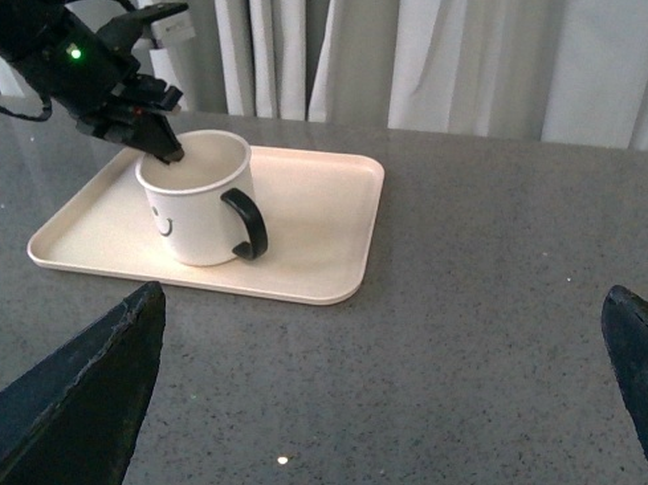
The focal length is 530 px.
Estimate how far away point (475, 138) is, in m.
0.67
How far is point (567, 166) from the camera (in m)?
0.61
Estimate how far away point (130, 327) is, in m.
0.08
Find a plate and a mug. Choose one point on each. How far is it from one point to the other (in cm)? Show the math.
Plate: pixel (316, 256), depth ≈ 47.2 cm
Mug: pixel (198, 208), depth ≈ 41.9 cm
Gap across the image ≈ 10.2 cm
Depth gap = 47.2 - 41.9 = 5.3 cm
Straight-line distance = √(gap across the image² + depth gap²) = √(10.2² + 5.3²) = 11.5 cm
